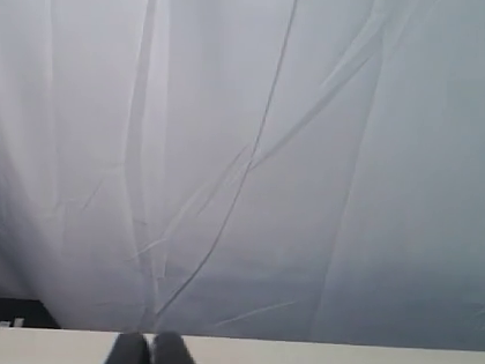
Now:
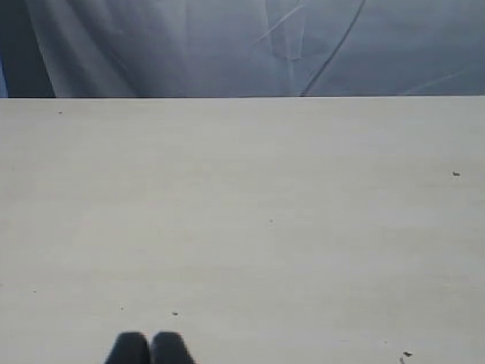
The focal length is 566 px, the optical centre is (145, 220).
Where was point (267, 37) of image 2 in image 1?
[135, 259]
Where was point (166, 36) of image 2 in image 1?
[45, 245]
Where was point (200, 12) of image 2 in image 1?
[76, 232]
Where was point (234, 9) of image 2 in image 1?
[107, 234]
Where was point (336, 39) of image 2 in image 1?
[194, 267]
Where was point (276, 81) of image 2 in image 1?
[143, 293]
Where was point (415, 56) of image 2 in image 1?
[259, 285]
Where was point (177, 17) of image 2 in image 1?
[55, 233]
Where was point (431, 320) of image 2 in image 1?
out of view
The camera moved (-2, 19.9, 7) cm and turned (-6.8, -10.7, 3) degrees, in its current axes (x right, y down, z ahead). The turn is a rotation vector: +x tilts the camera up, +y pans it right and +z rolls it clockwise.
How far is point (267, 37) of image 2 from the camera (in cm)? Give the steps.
In image 1: (135, 259)
Lens distortion: small
Corrected for the turn = (135, 259) rotated by (6.8, 10.7, -3) degrees = (242, 189)
Parallax in y = 189 - 37 = 152 px
Pixels from centre = 189 - 220 = -31 px
Depth = (focal length × move down - pixels from centre × move ahead) / parallax = (566 × 19.9 - (-31) × 7) / 152 = (11263.4 - (-217)) / 152 = 11480.4 / 152 = 75.5 cm
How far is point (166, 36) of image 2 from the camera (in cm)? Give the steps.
In image 1: (45, 245)
Lens distortion: small
Corrected for the turn = (45, 245) rotated by (6.8, 10.7, -3) degrees = (151, 180)
Parallax in y = 180 - 36 = 144 px
Pixels from centre = 180 - 220 = -40 px
Depth = (focal length × move down - pixels from centre × move ahead) / parallax = (566 × 19.9 - (-40) × 7) / 144 = (11263.4 - (-280)) / 144 = 11543.4 / 144 = 80.2 cm
